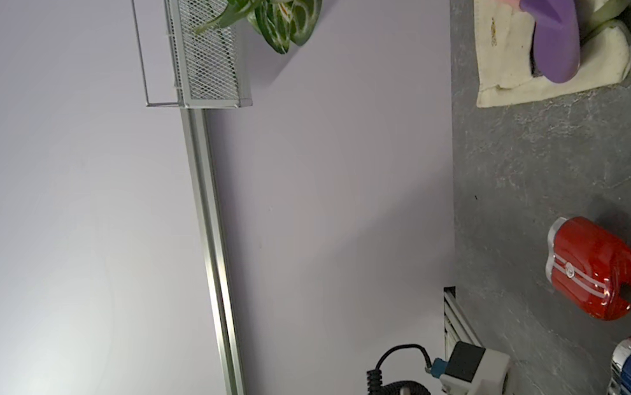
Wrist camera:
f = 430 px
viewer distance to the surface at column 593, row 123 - 278 millimetres
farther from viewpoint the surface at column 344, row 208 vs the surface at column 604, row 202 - The surface at column 344, row 208
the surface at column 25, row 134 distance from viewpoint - 707 millimetres
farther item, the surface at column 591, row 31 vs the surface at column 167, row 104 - The surface at column 167, row 104
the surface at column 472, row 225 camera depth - 559 millimetres
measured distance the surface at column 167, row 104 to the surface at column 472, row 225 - 433 millimetres
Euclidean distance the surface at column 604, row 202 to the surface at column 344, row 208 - 458 millimetres
